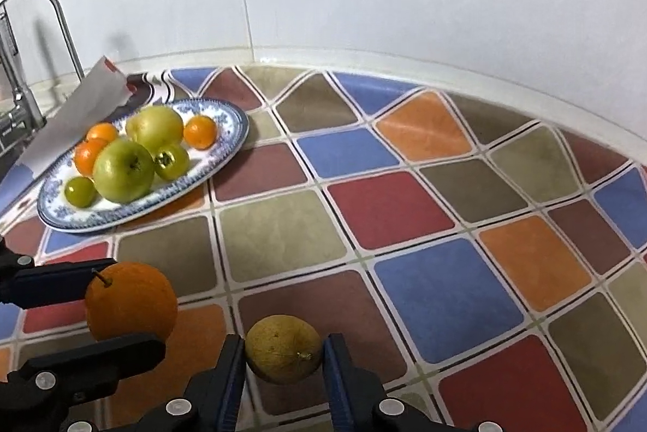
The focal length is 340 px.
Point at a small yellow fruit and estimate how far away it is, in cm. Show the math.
Location: (283, 349)
Edge pixels: (283, 315), (283, 383)
Size in the image = 383 - 315 = 68 px
Real size ≈ 2.4 cm
Depth = focal length · real size / size in the image = 340 · 2.4 / 68 = 12.0 cm
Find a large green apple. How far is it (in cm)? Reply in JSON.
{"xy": [125, 166], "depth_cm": 22.2}
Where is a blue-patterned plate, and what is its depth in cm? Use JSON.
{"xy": [65, 218], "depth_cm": 23.5}
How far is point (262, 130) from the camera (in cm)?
30.6
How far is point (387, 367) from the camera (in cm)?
14.5
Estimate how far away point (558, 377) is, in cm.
12.2
